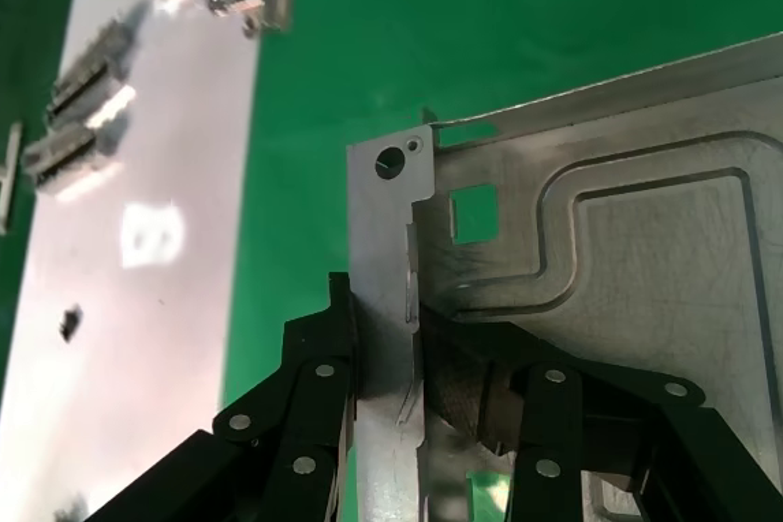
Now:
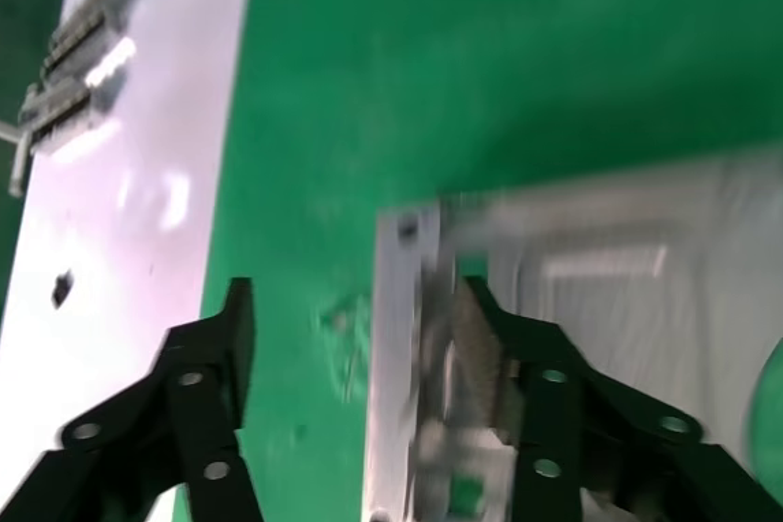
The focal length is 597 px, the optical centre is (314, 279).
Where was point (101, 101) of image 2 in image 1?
[105, 144]
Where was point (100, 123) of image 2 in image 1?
[104, 164]
